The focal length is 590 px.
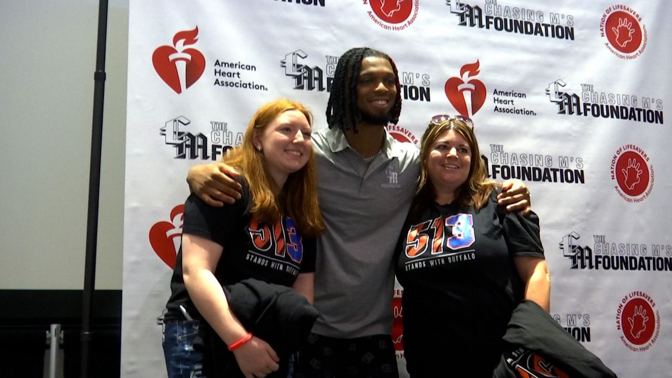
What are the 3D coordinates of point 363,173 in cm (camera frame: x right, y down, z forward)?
(10, -6, 213)

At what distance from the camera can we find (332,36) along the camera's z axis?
8.51 ft

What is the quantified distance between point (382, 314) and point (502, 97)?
1.30 meters

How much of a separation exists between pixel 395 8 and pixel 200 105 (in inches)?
39.7

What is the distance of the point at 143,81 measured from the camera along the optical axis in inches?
91.3

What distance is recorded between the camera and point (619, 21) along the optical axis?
3051 mm

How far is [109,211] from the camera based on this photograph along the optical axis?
2.50 m

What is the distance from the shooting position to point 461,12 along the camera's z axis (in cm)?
282

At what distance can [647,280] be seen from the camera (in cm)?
292

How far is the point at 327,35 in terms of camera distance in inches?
102

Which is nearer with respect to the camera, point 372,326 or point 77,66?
point 372,326

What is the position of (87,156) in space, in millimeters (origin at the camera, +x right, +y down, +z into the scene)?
(-1058, -138, 2507)

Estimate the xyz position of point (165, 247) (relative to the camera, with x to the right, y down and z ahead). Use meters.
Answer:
(-0.66, 0.23, 2.28)

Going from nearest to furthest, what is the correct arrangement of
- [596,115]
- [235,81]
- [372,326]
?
[372,326], [235,81], [596,115]

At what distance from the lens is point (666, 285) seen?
2.95 metres

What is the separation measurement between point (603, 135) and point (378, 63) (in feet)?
4.71

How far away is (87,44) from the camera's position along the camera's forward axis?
2.57 meters

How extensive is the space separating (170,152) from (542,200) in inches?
68.0

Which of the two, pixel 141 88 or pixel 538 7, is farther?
pixel 538 7

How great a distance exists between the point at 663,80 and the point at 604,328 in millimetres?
1352

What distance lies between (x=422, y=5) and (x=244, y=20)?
33.4 inches

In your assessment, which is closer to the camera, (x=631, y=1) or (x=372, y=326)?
(x=372, y=326)

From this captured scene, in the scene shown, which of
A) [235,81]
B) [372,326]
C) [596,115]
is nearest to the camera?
[372,326]
